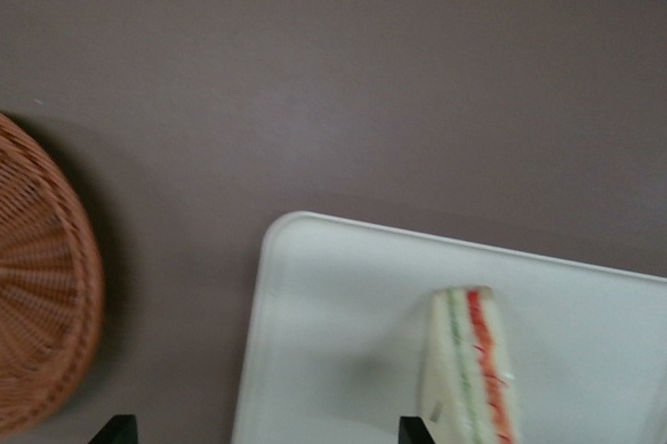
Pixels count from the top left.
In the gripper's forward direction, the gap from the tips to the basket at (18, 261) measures 23 cm.
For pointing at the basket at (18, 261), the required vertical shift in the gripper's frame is up.
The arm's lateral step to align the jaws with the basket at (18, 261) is 23 cm to the left.
